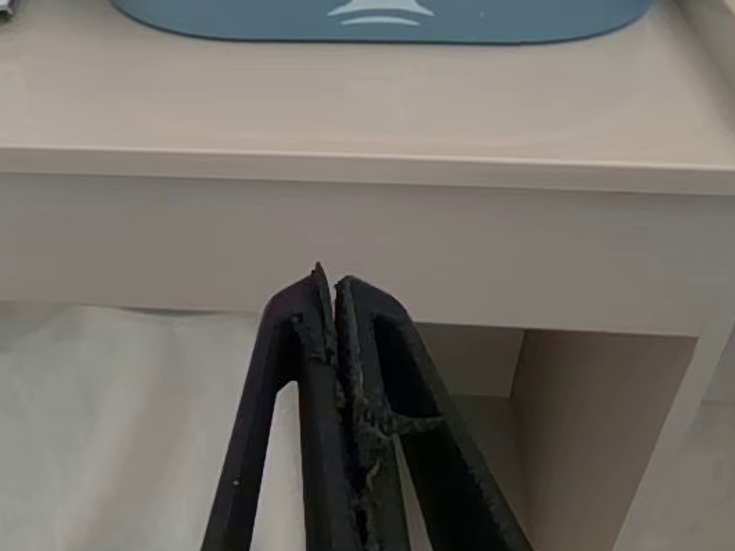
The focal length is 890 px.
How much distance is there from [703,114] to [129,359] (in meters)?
0.397

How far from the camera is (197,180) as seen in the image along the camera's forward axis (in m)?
0.431

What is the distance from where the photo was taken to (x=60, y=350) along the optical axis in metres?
0.639

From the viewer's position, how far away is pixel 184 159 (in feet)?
1.383

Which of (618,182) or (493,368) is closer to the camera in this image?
(618,182)

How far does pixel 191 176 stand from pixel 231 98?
0.058 m

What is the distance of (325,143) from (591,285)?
0.156 metres

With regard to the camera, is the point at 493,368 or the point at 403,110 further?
the point at 493,368

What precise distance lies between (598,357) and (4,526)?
49.2 cm

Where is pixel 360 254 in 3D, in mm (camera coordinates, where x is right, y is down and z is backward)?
(-5, -11, -461)

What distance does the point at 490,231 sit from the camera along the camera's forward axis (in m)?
0.453

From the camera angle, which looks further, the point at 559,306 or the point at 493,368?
the point at 493,368

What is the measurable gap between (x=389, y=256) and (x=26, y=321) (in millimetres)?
308

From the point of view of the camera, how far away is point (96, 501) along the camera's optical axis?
0.691 meters

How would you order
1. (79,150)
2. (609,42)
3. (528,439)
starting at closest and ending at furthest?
(79,150)
(609,42)
(528,439)

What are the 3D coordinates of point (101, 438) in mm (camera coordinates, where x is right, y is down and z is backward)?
(-205, 124, -670)

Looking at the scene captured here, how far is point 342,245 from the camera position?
0.457 m

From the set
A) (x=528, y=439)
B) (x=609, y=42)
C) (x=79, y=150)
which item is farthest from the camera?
(x=528, y=439)

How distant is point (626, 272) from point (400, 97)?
143mm

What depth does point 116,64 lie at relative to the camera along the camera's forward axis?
0.490 metres

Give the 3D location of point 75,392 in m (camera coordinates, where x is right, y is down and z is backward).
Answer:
(-0.220, 0.087, -0.655)

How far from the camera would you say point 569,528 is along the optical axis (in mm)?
727

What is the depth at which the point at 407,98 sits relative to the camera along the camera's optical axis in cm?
47.0
